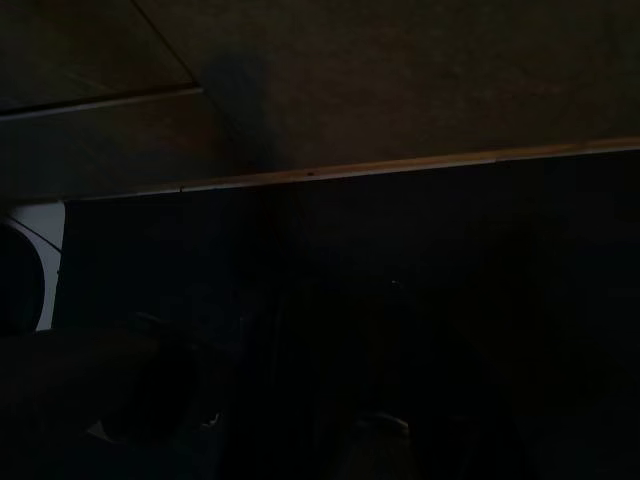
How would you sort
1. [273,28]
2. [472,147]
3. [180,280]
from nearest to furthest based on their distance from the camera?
1. [273,28]
2. [472,147]
3. [180,280]

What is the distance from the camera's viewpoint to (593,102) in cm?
46.5

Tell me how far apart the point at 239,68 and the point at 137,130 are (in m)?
0.185

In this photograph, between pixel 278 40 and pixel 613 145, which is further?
pixel 613 145

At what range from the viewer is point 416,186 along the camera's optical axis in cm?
65.8

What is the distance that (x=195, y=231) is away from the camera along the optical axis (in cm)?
73.0

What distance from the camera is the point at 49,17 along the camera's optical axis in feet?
1.030

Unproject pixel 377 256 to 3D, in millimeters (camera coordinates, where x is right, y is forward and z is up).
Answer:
(92, 638, -36)

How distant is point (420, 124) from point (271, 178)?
29.3 cm

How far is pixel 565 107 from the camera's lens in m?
0.475

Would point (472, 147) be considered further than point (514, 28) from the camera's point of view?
Yes

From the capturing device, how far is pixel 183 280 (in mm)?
720

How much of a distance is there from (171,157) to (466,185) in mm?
455

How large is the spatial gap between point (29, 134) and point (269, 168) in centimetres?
31.1

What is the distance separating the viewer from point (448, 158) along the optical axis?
630 mm

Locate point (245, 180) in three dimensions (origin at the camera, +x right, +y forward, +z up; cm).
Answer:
(-13.1, 71.2, 9.4)

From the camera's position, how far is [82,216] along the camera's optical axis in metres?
0.799

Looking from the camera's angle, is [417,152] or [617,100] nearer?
[617,100]

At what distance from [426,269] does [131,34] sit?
1.588 feet

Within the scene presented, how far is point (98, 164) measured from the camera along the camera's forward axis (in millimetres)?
588

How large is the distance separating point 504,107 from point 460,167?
0.187 metres

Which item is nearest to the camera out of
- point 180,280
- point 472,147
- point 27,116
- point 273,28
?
point 273,28

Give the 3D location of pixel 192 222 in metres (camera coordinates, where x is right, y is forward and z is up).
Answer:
(-0.233, 0.734, 0.020)
